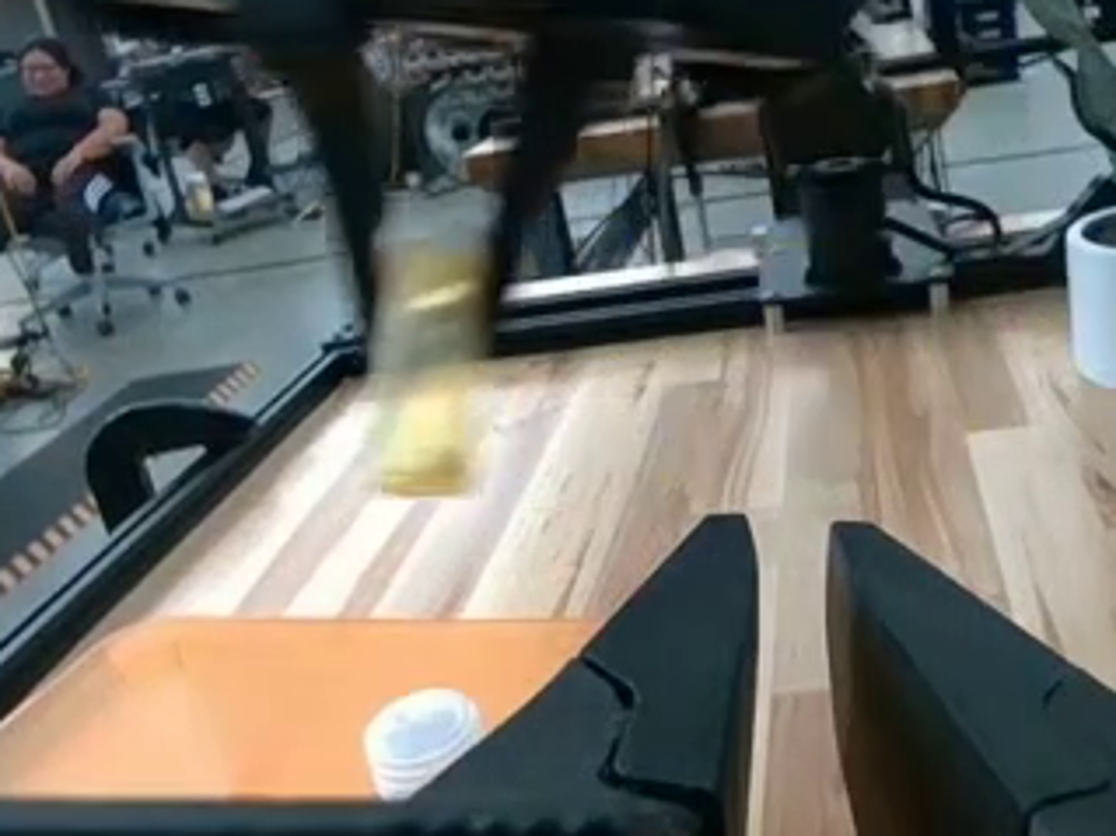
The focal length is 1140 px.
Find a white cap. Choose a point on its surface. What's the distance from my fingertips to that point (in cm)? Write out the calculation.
Where the fingertips would meet: pixel (802, 582), depth ≈ 11.0 cm
White cap: pixel (421, 736), depth ≈ 31.3 cm
Forward = object depth - fingertip depth = 31.3 - 11.0 = 20.3 cm
Right of the fingertips ≈ -8.7 cm
Down from the fingertips ≈ 7.9 cm
Straight-line distance = √(forward² + right² + down²) = √(20.3² + (-8.7)² + 7.9²) = 23.5 cm
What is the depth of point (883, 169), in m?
0.733
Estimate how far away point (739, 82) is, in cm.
27.6
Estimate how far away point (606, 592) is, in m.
0.497
